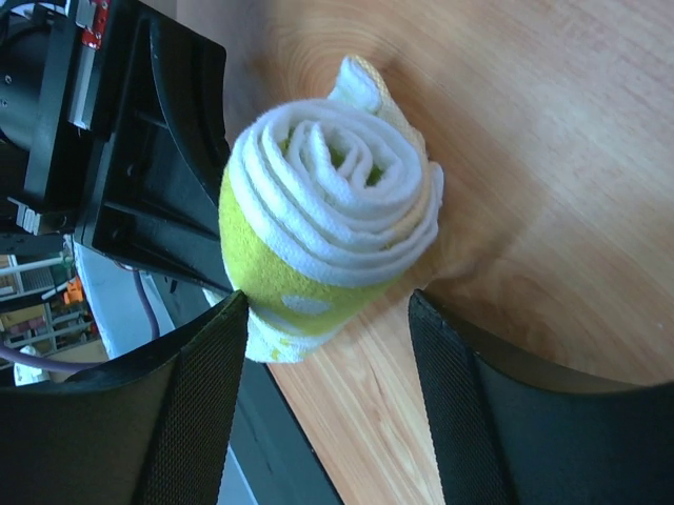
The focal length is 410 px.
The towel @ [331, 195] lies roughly 5.6 cm from the fingertips.
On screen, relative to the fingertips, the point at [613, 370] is lower.
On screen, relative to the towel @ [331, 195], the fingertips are lower.
